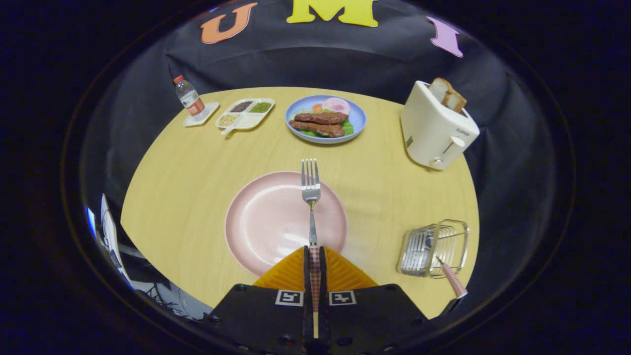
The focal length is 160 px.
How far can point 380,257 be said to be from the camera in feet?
0.77

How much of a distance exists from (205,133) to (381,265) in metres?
0.60

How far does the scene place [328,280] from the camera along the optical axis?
0.274ft

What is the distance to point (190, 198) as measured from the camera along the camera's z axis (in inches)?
10.88

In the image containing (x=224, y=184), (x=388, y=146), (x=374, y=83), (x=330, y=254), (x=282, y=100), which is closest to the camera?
(x=330, y=254)

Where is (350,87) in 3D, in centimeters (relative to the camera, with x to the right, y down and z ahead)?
(12.8, -44.7, 54.5)

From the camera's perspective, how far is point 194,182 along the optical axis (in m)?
0.30

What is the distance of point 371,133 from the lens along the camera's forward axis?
15.12 inches

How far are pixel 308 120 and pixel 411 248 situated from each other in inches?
14.51

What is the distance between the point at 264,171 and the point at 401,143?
344 millimetres

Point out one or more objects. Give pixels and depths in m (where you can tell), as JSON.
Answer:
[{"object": "fork", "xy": [311, 197], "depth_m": 0.185}, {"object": "wire cutlery holder", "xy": [434, 246]}, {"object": "white toaster", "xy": [434, 133], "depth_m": 0.241}, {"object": "pink plate", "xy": [261, 222], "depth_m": 0.256}, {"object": "pink-checked handle", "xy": [452, 278]}, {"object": "divided condiment dish", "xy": [246, 115], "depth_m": 0.386}]

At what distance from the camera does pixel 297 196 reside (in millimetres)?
284

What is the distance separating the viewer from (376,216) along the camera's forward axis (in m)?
0.28

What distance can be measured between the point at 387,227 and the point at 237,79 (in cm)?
86.6

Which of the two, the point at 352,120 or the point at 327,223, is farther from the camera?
the point at 352,120

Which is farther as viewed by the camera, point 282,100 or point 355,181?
point 282,100

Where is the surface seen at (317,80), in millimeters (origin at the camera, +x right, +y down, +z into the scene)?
(-12, -478, 533)

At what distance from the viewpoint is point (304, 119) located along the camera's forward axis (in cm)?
34.8
